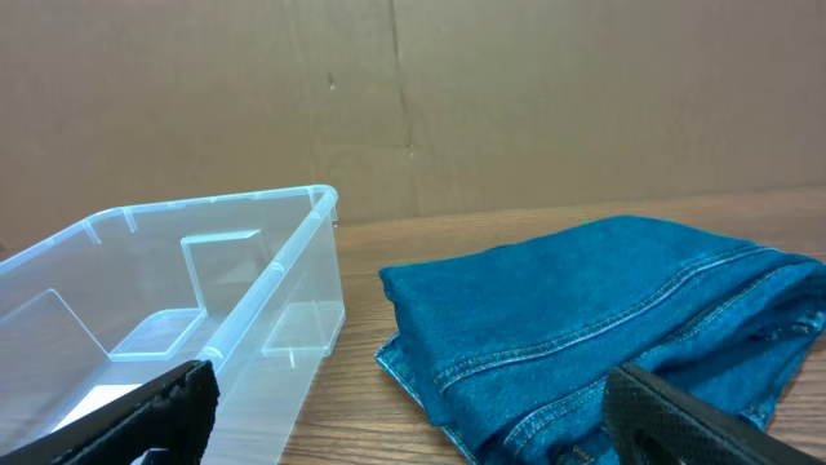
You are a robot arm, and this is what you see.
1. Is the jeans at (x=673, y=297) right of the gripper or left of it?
right
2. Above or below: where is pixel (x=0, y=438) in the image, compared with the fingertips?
below
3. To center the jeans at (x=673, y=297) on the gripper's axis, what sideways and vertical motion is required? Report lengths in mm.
186 mm to the right, 94 mm down
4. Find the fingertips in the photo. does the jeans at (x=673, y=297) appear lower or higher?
higher
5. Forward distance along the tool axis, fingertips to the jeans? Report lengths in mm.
178 mm
